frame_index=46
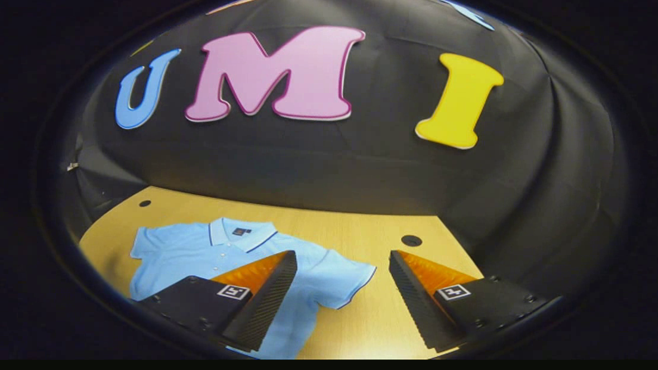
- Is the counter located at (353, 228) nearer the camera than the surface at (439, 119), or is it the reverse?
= surface at (439, 119)
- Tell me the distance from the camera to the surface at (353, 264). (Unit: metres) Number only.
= 0.337
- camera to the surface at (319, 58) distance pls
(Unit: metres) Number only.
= 0.250
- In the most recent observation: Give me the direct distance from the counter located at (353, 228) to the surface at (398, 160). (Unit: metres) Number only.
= 0.233
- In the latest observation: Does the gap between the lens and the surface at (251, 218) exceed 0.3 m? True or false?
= true
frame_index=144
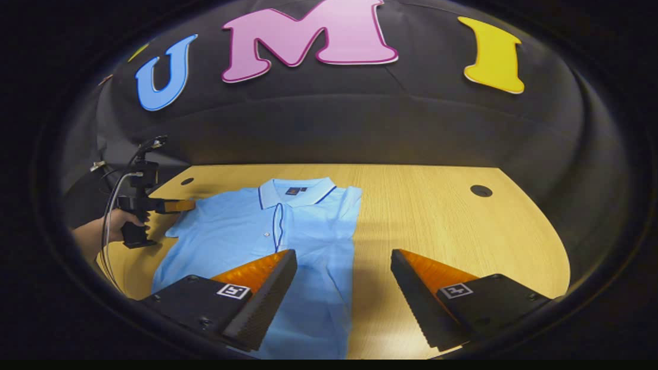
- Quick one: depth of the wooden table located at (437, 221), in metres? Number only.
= 0.277
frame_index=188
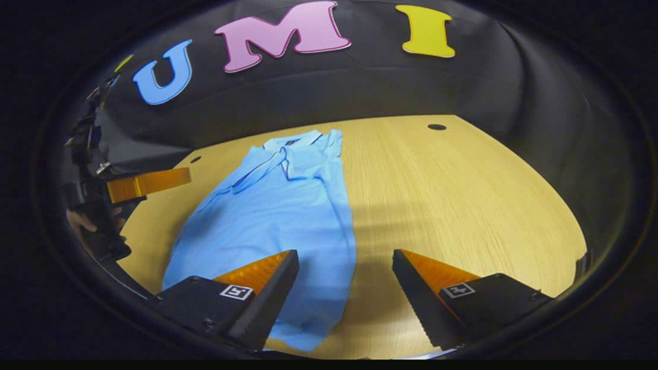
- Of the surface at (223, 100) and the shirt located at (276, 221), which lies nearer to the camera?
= shirt located at (276, 221)
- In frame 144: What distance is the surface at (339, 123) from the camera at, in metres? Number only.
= 0.407
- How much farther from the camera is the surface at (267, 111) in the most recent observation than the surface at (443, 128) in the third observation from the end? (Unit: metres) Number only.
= 0.235
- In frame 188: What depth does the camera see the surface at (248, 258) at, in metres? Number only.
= 0.225
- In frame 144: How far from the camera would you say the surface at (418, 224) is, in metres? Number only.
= 0.282
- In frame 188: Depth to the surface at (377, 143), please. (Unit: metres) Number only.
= 0.425
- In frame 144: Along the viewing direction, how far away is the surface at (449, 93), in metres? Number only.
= 0.272
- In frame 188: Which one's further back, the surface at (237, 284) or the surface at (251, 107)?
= surface at (251, 107)
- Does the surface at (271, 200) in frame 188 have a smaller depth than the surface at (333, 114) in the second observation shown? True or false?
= true
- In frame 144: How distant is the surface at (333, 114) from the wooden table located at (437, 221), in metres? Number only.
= 0.340
